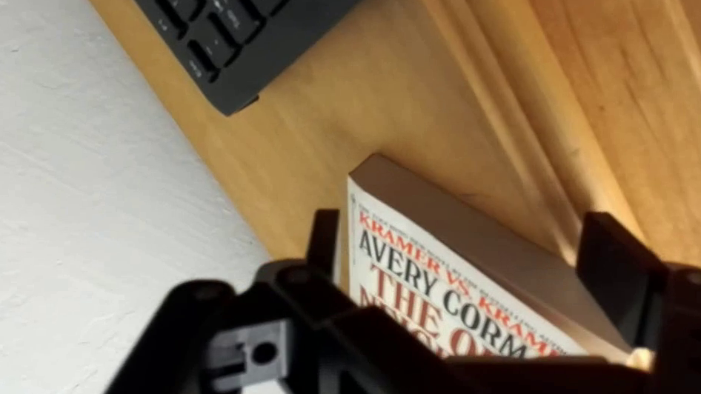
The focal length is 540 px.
What depth does the camera see the surface at (381, 187) at? I need it in cm. About 19.6 cm.
Say whether the surface at (304, 320) is located less than 15 cm from the camera that shot this. Yep.
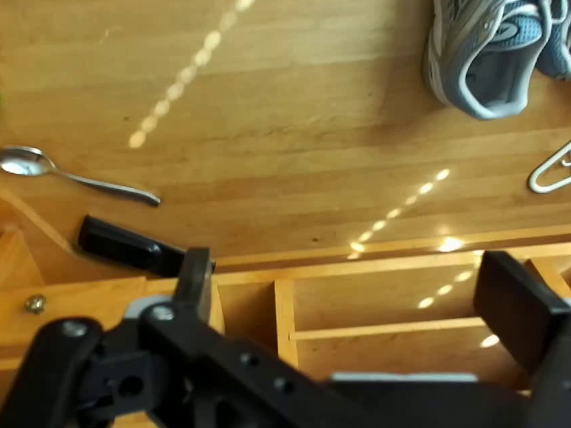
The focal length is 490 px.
What depth does the camera see the surface at (250, 217) at? I need it in cm. About 68.7 cm.
Say whether the surface at (417, 176) is located less than 40 cm from the camera that shot this. Nope.
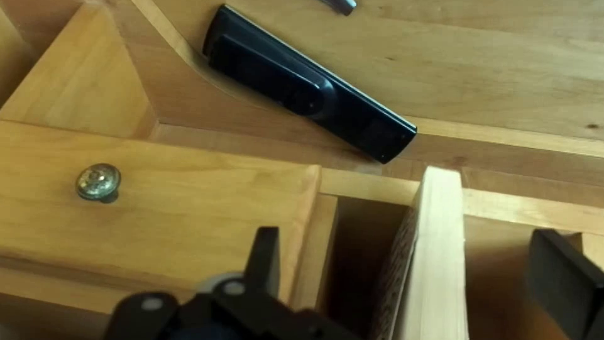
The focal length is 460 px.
What depth does the camera see the round knob at (97, 181) at? I need it in cm. About 22.8 cm.
Say whether the surface at (156, 191) is located less than 40 cm from the camera that shot this. Yep.
